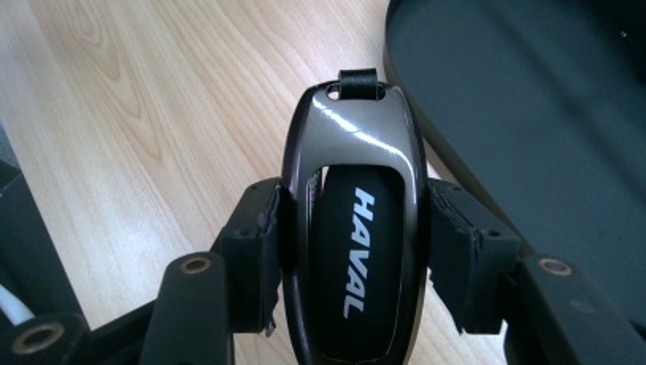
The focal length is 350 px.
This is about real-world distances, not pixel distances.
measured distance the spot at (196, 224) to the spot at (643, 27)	0.322 m
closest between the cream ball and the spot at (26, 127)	cream ball not found
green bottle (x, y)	not in view
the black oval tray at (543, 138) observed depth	0.227 m
